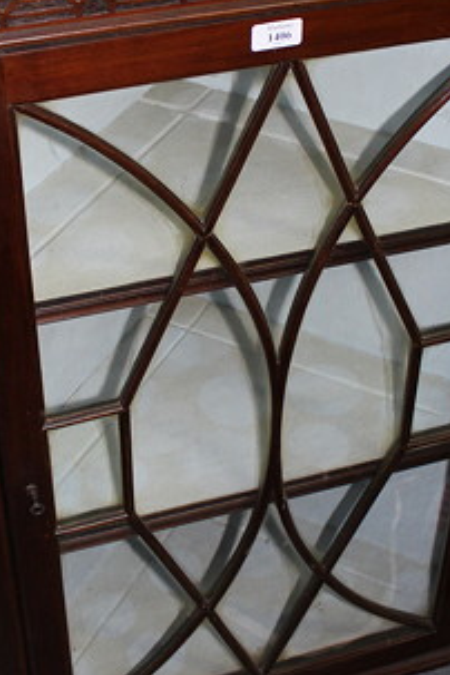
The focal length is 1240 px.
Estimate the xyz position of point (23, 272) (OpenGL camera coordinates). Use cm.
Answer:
(-17, 5, -104)

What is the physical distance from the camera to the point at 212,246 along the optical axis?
42.6 inches

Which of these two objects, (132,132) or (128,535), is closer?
(132,132)

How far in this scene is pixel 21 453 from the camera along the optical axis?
1161 mm

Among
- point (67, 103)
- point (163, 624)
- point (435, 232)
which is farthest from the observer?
point (163, 624)

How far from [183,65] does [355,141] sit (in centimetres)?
20

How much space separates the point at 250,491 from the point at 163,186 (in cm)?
41

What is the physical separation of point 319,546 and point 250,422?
0.73 feet

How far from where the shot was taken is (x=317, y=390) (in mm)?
1278

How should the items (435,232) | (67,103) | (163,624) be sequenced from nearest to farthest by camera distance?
(67,103) < (435,232) < (163,624)

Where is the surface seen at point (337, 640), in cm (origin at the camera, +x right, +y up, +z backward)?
(14, -37, -154)

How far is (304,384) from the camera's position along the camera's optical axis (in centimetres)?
126

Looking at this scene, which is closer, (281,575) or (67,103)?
(67,103)

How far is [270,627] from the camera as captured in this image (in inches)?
59.0

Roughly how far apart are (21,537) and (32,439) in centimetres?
13

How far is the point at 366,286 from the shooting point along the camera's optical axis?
1.20 metres

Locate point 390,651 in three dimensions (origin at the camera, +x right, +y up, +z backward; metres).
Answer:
(0.21, -0.39, -1.56)

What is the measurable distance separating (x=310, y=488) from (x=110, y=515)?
8.6 inches

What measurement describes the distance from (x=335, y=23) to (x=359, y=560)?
28.0 inches

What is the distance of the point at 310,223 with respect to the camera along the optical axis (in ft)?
3.70

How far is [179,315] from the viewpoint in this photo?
115 centimetres

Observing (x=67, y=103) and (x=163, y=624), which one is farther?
(x=163, y=624)

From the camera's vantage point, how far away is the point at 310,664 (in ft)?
5.00
